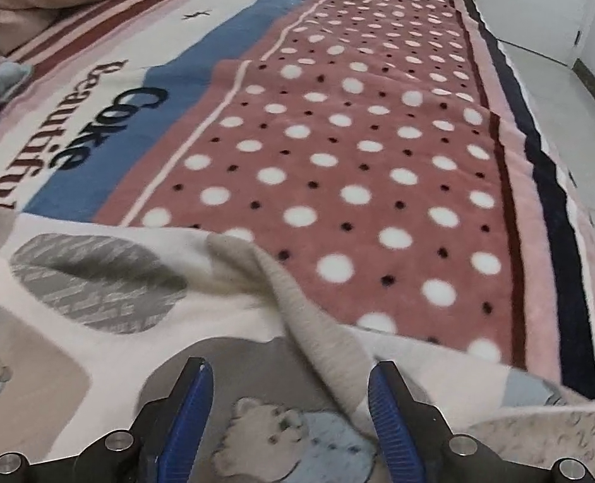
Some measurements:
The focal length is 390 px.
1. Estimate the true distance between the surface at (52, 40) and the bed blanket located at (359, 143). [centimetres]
67.0 cm
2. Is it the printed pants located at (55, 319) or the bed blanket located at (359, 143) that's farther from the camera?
the bed blanket
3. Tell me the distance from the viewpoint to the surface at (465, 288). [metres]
0.209 m
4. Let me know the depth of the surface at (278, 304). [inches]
7.2 in
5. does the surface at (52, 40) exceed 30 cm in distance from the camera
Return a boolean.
true
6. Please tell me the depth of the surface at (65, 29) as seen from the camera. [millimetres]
609 mm
